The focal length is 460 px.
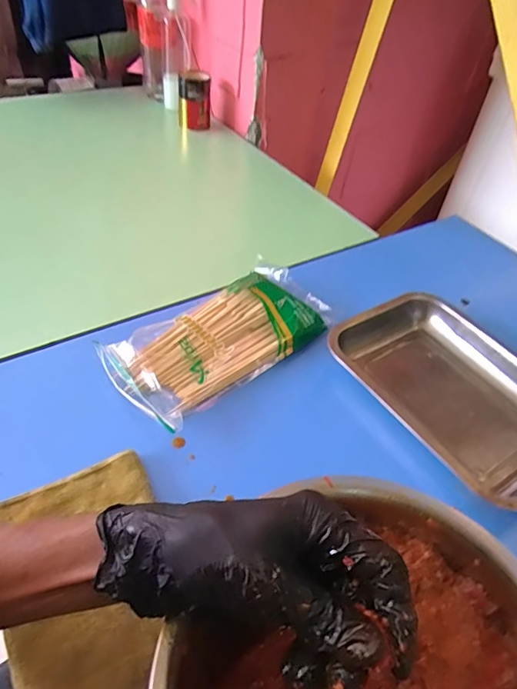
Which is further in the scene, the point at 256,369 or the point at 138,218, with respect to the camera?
the point at 138,218

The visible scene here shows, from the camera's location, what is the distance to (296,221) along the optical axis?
4.181ft

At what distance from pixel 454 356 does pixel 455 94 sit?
0.946 metres

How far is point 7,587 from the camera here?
9.91 inches

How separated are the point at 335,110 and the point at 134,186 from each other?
2.116 ft

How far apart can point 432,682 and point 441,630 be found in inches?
1.23

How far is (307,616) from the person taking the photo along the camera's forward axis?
21.2 cm

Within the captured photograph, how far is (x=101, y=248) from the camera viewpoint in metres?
1.601

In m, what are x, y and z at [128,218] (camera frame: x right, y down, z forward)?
(-0.422, -0.410, 1.502)

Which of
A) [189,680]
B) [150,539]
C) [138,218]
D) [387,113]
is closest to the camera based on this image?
[150,539]

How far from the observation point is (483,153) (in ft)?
3.713

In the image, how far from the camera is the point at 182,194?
1.319 metres

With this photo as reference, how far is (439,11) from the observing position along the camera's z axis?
0.977m

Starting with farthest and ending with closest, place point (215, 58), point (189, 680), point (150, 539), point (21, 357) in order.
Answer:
point (215, 58), point (21, 357), point (189, 680), point (150, 539)

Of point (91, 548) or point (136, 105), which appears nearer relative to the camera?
point (91, 548)

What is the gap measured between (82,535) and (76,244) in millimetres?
1474

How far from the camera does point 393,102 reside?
3.643ft

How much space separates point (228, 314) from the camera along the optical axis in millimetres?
551

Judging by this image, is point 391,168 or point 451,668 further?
point 391,168

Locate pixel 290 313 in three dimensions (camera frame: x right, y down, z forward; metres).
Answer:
(0.039, -0.038, 0.557)

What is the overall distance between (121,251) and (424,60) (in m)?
1.075

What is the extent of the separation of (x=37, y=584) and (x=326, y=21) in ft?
3.237

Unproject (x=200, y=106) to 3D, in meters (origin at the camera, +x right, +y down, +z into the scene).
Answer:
(-0.121, -0.496, 0.961)
